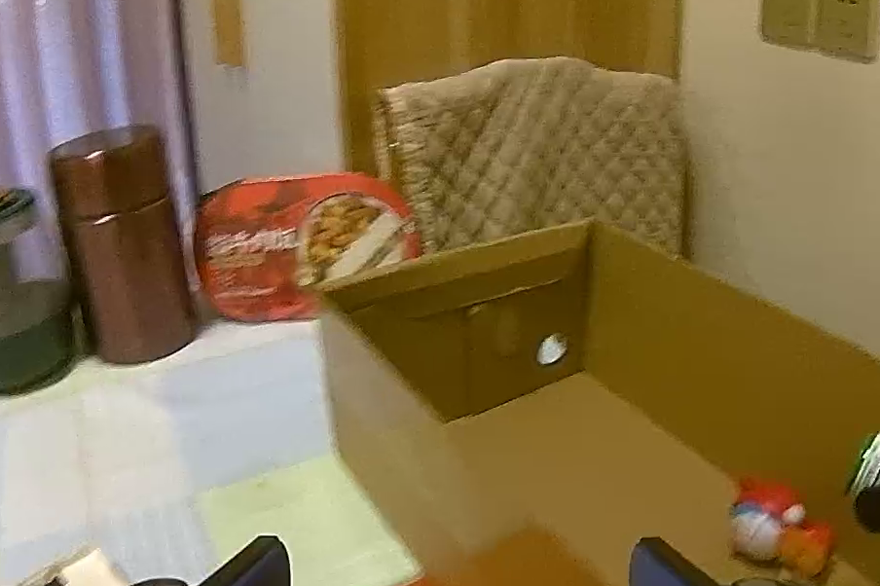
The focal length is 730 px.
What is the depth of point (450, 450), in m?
0.294
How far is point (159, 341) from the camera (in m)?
0.598
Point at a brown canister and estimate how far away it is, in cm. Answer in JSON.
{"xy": [109, 177], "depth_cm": 52.2}
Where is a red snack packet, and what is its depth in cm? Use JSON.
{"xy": [272, 238], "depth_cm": 62.9}
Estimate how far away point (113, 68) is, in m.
1.263
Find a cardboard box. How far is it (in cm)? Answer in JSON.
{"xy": [541, 401], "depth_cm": 53.4}
